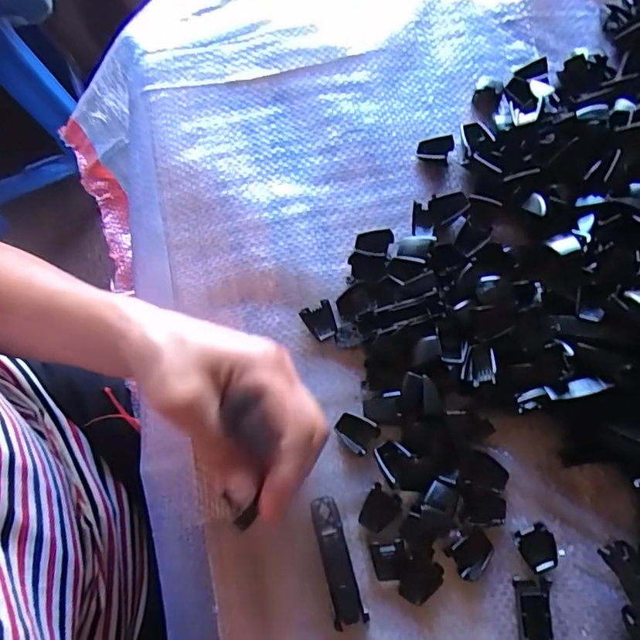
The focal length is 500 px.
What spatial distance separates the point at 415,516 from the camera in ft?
0.881

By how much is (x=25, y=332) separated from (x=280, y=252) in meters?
0.166

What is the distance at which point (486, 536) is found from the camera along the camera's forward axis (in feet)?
0.888

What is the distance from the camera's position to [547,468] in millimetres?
281

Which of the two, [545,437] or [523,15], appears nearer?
[545,437]

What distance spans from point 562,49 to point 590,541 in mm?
322

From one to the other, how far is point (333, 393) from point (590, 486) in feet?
0.490

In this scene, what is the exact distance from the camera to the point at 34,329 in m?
0.303

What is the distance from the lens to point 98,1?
1003 mm

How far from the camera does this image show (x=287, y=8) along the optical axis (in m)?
0.370

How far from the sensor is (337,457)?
0.937 ft

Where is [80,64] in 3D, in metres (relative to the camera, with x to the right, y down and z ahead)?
(-0.508, -0.542, 1.062)

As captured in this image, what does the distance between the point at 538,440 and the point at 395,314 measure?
0.108 m

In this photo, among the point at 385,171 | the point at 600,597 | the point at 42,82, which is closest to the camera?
the point at 600,597

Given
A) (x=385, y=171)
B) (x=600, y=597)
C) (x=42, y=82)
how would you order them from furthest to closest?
(x=42, y=82)
(x=385, y=171)
(x=600, y=597)

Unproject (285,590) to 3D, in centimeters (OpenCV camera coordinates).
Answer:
(-1.8, 14.3, 26.5)

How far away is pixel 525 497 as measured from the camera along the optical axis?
0.275 meters

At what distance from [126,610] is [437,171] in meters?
0.400

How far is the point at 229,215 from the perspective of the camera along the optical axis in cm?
32.4

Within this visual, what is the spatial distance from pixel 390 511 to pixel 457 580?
49 mm

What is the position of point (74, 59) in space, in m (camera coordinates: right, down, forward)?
(-0.514, -0.545, 1.048)

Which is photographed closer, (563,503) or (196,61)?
(563,503)

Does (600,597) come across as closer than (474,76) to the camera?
Yes
